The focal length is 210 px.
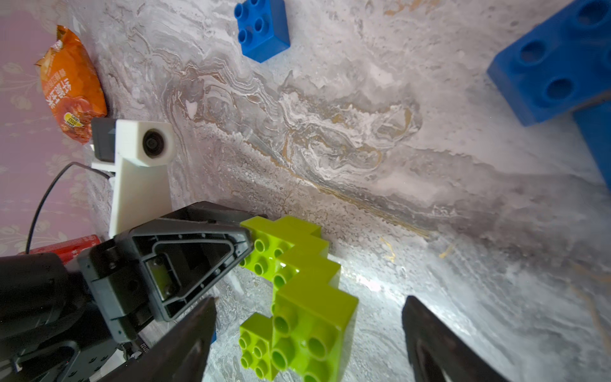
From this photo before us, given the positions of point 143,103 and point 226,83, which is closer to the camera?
point 226,83

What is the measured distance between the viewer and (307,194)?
0.170 meters

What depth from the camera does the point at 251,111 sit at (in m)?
0.189

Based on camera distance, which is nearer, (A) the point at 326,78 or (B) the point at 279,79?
(A) the point at 326,78

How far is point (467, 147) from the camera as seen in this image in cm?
11.4

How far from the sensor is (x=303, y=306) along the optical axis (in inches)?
3.42

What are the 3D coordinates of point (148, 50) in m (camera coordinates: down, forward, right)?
(-0.156, 0.263, -0.193)

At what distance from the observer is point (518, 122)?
4.03 inches

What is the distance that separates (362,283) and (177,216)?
159mm

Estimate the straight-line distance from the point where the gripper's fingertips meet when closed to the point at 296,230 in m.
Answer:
0.063

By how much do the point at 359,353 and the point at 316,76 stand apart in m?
0.195

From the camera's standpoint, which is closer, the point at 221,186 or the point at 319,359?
the point at 319,359

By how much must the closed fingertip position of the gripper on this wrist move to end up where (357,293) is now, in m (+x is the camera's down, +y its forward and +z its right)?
(0.023, 0.063, 0.038)

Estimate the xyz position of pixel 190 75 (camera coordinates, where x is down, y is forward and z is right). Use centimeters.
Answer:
(-11.0, 22.7, -12.2)

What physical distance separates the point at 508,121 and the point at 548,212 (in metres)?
0.044

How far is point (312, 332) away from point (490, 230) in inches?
4.11

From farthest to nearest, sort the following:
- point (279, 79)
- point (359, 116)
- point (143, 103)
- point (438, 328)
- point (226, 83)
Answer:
point (143, 103)
point (226, 83)
point (279, 79)
point (359, 116)
point (438, 328)

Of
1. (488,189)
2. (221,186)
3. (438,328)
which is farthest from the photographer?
(221,186)

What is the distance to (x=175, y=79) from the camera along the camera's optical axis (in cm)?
24.2

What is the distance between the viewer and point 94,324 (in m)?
0.200

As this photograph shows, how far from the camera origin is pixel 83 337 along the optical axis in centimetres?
19.0

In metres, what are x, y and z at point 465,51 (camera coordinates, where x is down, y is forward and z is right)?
(-0.064, 0.109, 0.081)

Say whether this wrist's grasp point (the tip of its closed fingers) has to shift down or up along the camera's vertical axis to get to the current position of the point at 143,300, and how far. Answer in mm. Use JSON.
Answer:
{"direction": "down", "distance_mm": 23}

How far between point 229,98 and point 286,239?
0.138 meters

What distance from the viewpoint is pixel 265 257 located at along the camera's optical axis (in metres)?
0.148

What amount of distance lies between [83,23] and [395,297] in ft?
1.896

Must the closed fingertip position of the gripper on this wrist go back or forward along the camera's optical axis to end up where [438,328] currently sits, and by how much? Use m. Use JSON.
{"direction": "back", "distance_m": 0.019}
